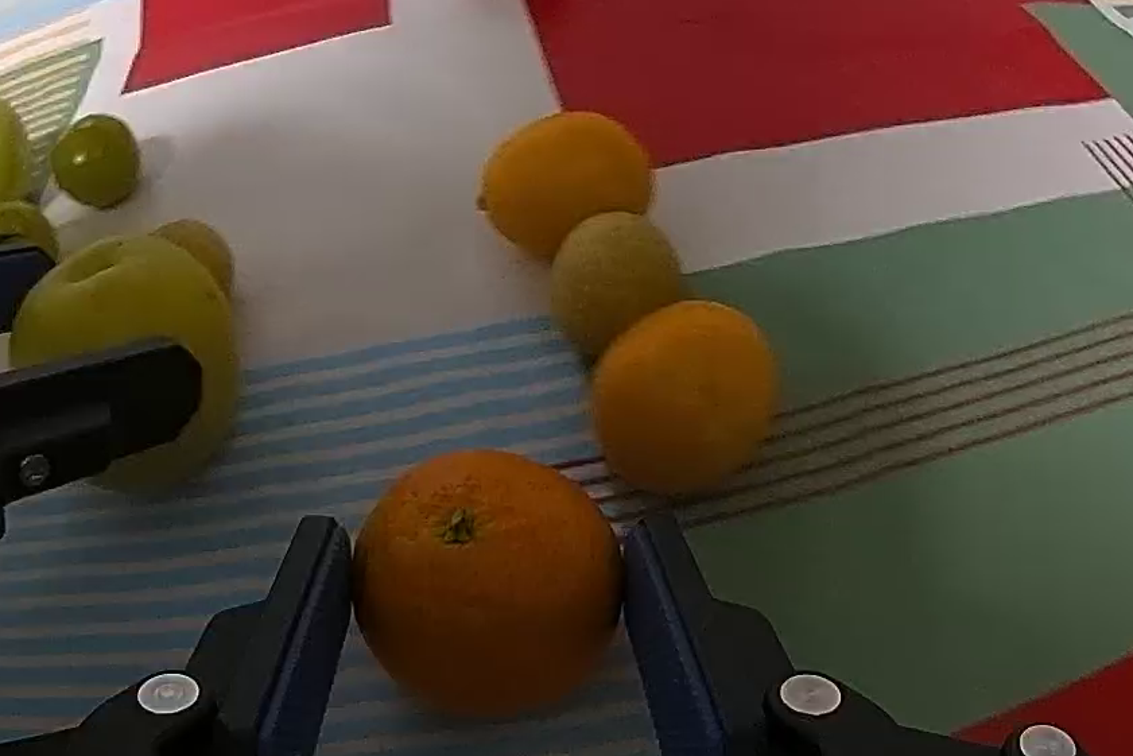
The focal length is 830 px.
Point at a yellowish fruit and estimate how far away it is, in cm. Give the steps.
Pixel: (567, 167)
Edge pixels: (487, 216), (638, 142)
Size in the image = sqrt((638 - 487)^2 + (216 - 142)^2) = 168 px
Physical size ≈ 3.7 cm
Depth = focal length * physical size / size in the image = 830 * 3.7 / 168 = 18.3 cm
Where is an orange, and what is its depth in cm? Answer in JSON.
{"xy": [485, 562], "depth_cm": 10.8}
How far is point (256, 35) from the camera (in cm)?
29.2
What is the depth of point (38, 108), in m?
0.293
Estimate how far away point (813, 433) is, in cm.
15.2
